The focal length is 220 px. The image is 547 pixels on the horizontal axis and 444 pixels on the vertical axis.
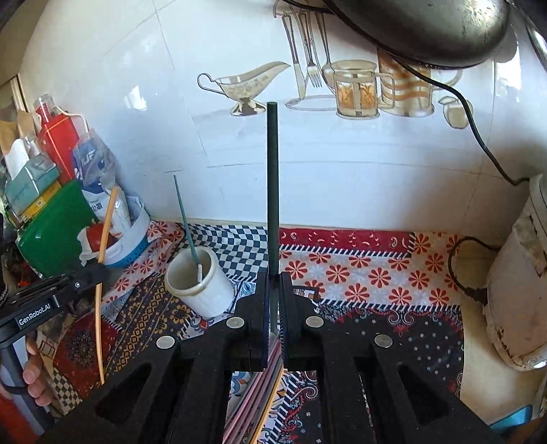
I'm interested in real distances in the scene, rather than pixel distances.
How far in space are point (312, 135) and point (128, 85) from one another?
334mm

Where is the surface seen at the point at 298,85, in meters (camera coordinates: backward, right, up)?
(-0.231, 0.031, 0.166)

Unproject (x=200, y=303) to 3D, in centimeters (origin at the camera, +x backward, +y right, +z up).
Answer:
(-30.2, -10.8, -12.1)

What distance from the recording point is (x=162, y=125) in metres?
0.326

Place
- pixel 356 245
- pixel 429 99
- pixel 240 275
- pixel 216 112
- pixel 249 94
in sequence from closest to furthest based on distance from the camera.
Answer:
pixel 429 99 < pixel 249 94 < pixel 216 112 < pixel 356 245 < pixel 240 275

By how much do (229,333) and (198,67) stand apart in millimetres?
318

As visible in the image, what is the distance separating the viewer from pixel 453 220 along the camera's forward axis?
27.6 centimetres

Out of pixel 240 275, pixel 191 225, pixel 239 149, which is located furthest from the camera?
pixel 191 225

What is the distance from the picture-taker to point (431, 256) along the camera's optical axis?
31.6cm

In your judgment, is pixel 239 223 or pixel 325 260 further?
pixel 239 223

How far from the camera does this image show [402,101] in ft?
0.660

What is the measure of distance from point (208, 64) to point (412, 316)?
0.465 m

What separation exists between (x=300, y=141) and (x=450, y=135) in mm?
210

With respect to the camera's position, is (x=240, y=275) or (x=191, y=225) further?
(x=191, y=225)

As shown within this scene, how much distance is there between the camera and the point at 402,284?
1.009 ft

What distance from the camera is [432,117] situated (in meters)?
0.197

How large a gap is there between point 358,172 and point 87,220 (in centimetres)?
65.5

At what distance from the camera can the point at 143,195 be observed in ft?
1.595

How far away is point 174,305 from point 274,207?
344 millimetres

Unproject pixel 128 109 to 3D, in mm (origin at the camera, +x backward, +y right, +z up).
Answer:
(-313, -274, 215)

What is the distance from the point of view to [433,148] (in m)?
0.224

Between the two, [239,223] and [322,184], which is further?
[239,223]

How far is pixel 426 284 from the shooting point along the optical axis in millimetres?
292
